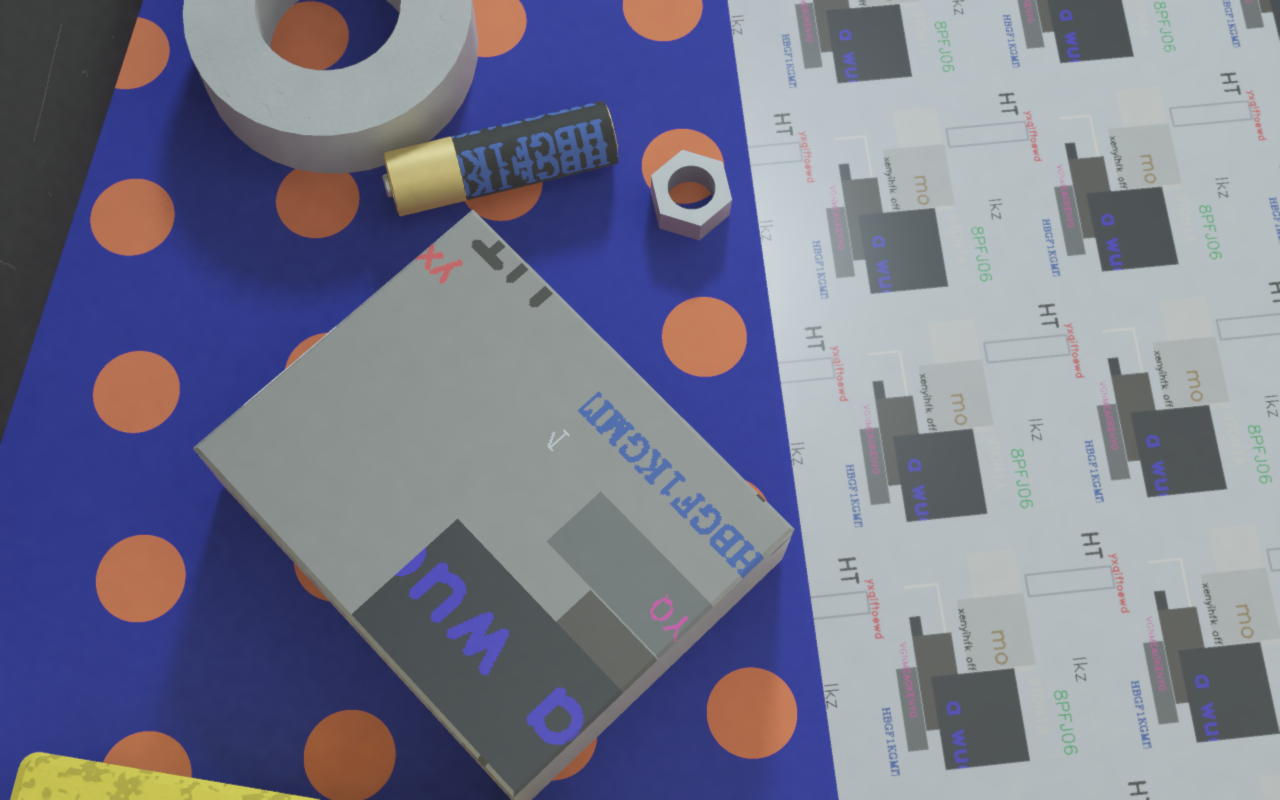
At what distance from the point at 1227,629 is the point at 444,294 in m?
0.892

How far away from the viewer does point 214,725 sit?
1.175 feet

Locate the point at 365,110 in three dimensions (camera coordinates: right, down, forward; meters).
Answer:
(-0.059, -0.062, 0.380)

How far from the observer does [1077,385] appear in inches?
46.35

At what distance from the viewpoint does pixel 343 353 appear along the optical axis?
35.3 cm

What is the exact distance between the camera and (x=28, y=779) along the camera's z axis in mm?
330

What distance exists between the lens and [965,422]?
1.168m

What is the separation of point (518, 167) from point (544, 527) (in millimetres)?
86

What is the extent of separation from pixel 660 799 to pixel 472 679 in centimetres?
5.0

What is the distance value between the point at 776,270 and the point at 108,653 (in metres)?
0.872

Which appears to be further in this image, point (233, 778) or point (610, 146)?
point (610, 146)

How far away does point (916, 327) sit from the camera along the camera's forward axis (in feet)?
3.898

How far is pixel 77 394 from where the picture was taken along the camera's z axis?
1.244ft

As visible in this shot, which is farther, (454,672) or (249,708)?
(249,708)

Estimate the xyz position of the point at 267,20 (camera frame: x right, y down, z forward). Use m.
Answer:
(-0.084, -0.086, 0.400)

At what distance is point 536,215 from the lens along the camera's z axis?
1.291 ft

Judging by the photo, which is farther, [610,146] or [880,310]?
[880,310]
